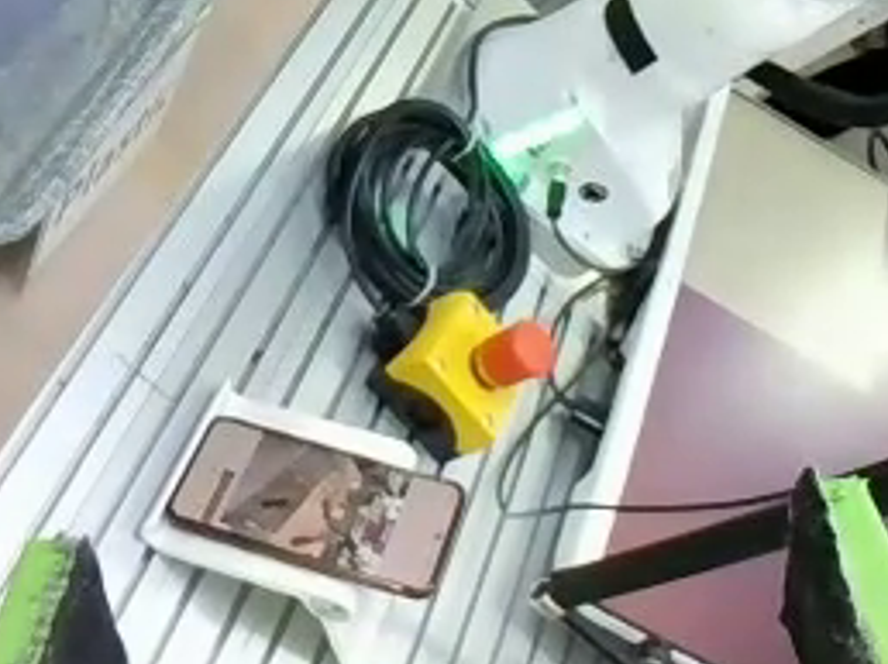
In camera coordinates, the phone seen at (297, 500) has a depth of 25.4 inches.
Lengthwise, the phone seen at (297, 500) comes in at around 5.8 inches.
